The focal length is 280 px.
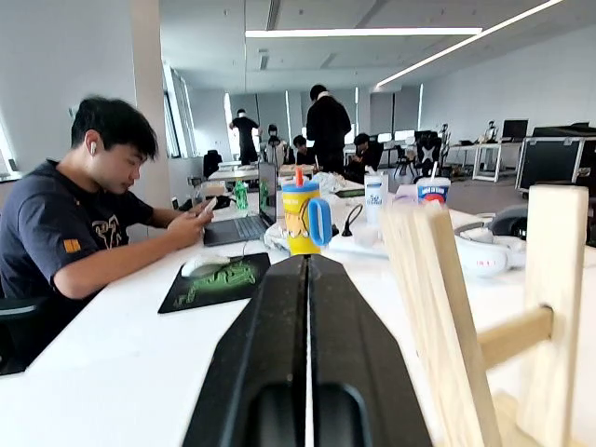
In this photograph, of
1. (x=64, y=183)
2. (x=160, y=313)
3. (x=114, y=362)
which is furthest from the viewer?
(x=64, y=183)

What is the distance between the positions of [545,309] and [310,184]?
18.25 inches

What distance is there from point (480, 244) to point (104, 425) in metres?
0.664

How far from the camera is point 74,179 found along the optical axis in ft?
2.744

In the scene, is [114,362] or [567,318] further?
[114,362]

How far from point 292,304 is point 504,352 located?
0.166m

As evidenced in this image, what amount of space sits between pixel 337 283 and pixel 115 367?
0.472 m

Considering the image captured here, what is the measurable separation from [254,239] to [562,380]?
822mm

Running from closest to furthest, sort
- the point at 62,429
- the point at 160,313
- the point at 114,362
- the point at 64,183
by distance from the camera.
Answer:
the point at 62,429
the point at 114,362
the point at 160,313
the point at 64,183

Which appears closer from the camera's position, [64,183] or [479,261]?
[479,261]

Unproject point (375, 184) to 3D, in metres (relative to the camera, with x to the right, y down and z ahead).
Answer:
(0.251, -0.208, 0.987)

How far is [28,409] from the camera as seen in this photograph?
1.136 ft

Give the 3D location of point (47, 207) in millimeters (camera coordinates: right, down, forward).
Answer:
(-629, -91, 689)

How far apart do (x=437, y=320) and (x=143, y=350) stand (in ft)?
1.494

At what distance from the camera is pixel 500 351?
0.167 m

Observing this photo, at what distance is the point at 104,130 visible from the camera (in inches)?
31.35

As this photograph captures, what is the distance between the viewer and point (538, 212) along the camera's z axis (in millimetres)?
192

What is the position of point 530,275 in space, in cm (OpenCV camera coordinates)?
(16.3, 2.2, 20.4)

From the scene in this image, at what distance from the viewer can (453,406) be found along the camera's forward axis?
165 millimetres

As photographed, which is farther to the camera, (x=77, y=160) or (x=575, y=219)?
(x=77, y=160)

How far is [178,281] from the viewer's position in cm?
67.9

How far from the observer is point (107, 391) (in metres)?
0.369

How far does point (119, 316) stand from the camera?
0.554 meters
